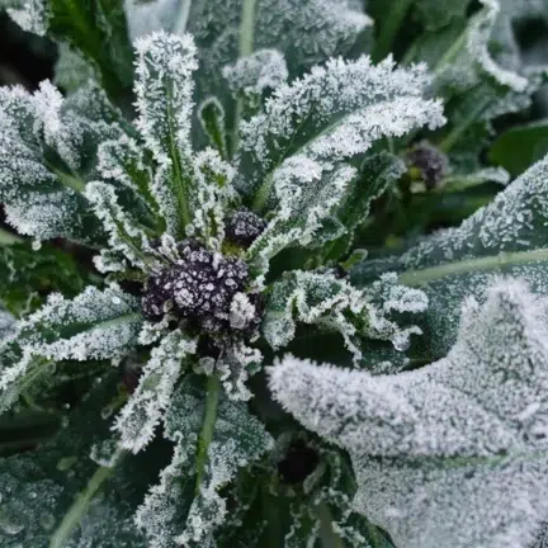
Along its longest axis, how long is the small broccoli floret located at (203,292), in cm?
3.3 cm
